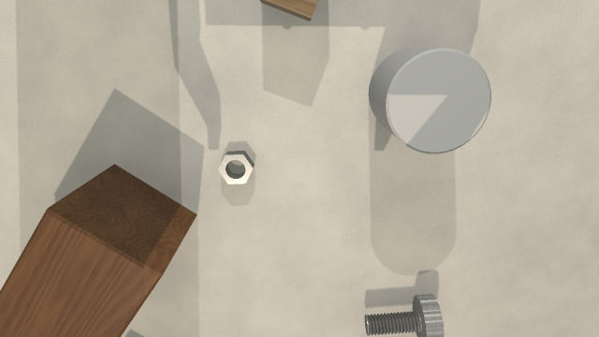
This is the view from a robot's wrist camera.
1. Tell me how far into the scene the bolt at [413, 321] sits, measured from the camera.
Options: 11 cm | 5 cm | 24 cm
24 cm
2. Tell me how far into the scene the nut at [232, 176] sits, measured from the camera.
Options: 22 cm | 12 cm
22 cm
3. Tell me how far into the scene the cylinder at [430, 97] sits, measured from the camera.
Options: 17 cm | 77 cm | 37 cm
17 cm
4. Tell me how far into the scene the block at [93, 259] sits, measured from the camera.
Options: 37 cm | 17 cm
17 cm
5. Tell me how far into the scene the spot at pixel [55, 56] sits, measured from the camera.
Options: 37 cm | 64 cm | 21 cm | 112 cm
21 cm
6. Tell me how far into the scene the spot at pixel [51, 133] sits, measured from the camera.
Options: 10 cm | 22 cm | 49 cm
22 cm
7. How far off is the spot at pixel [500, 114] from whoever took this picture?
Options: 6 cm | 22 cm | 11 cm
22 cm
